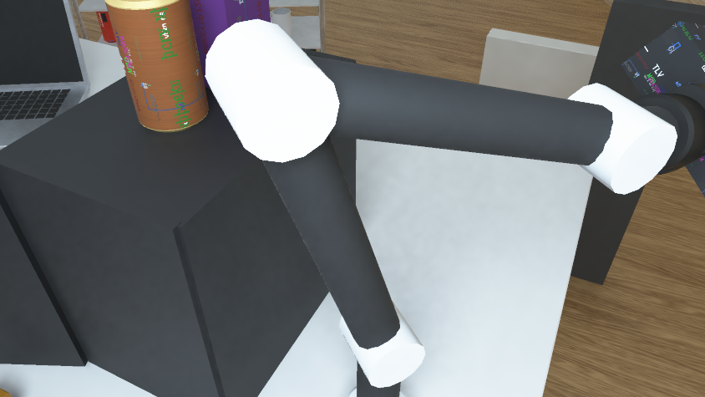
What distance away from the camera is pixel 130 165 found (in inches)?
19.11

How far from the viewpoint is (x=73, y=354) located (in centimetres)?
66.1

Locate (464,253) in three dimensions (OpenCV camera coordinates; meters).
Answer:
(0.165, 0.081, 0.830)

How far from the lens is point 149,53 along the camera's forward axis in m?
0.471

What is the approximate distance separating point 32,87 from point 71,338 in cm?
75.1

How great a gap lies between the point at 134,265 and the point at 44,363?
0.300m

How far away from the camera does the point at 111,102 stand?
1.859 ft

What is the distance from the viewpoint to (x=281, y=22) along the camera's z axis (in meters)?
2.209

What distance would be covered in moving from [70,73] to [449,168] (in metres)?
0.805

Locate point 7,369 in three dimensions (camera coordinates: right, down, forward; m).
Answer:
(-0.416, 0.205, 0.680)

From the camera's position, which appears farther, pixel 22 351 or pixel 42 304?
pixel 22 351

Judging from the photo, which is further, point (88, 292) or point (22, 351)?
point (22, 351)

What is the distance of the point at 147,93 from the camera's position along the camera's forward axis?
1.623ft

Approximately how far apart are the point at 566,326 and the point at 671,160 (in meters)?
1.488

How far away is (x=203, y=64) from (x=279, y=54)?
1.023 ft

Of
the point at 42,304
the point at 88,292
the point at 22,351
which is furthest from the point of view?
the point at 22,351

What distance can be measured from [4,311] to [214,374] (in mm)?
258

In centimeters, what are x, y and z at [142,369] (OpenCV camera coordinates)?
(-23.0, 18.7, 61.8)

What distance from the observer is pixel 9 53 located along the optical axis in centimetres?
114.5

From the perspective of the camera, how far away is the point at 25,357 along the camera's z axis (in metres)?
0.668

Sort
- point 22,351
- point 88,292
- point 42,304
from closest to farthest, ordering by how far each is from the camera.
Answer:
1. point 88,292
2. point 42,304
3. point 22,351

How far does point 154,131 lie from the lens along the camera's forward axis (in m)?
0.526

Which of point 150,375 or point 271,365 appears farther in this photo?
point 271,365
